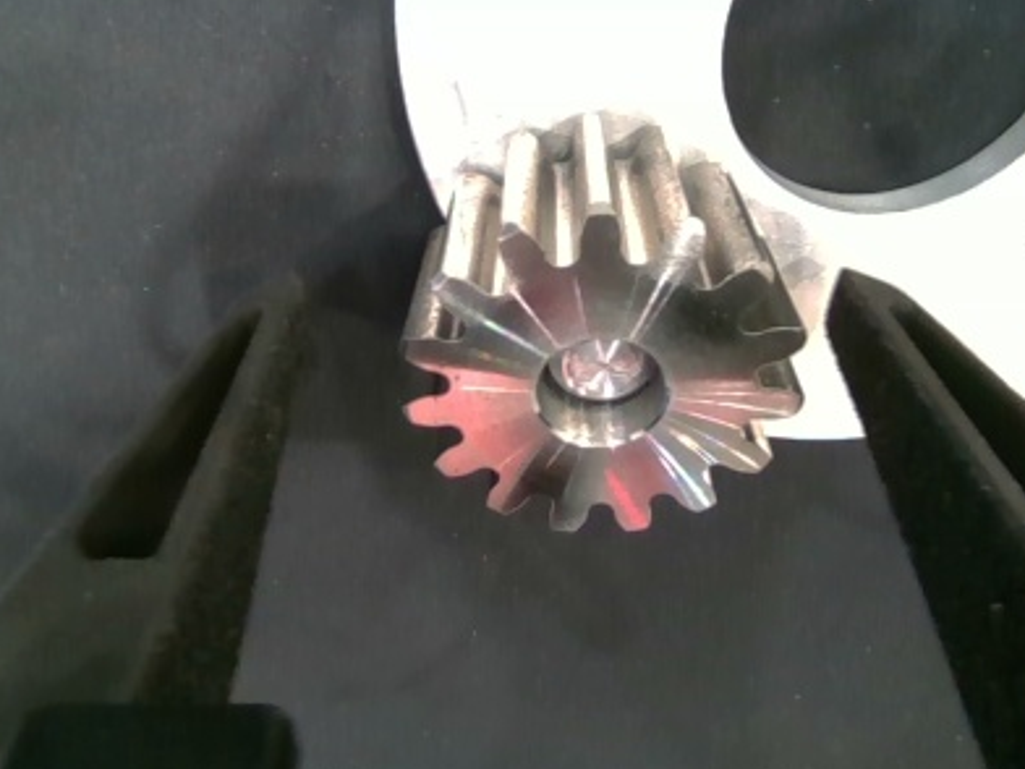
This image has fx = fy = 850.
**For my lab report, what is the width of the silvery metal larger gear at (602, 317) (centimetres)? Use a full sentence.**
The physical width of the silvery metal larger gear at (602, 317) comes out to 4.6 centimetres.

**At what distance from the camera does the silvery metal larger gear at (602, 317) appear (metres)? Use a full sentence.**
The estimated depth of the silvery metal larger gear at (602, 317) from the camera is 0.099 metres.

